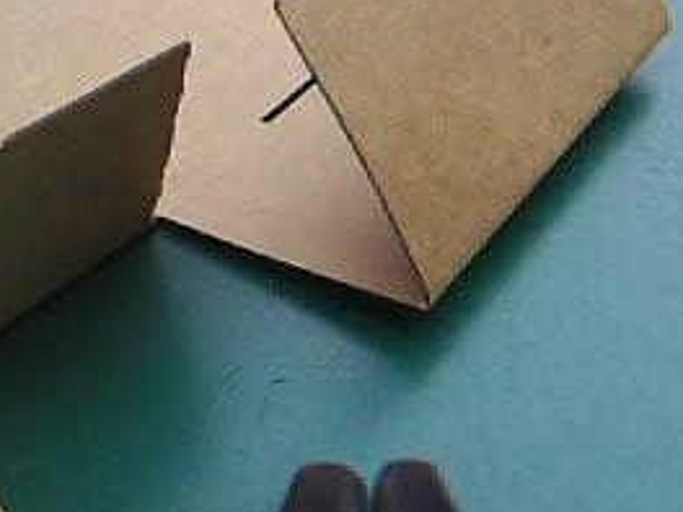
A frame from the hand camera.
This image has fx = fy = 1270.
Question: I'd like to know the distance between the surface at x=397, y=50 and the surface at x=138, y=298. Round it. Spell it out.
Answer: Eleven centimetres

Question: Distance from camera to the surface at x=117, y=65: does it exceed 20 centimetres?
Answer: Yes

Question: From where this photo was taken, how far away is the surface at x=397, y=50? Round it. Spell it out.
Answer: Thirty-seven centimetres

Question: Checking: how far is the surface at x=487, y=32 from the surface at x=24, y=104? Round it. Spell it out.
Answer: Seventeen centimetres

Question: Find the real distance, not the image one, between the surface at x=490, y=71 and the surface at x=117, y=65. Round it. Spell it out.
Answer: Fifteen centimetres

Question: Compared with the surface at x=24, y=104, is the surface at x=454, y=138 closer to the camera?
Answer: Yes

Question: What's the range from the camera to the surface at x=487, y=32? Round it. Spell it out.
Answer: Forty centimetres

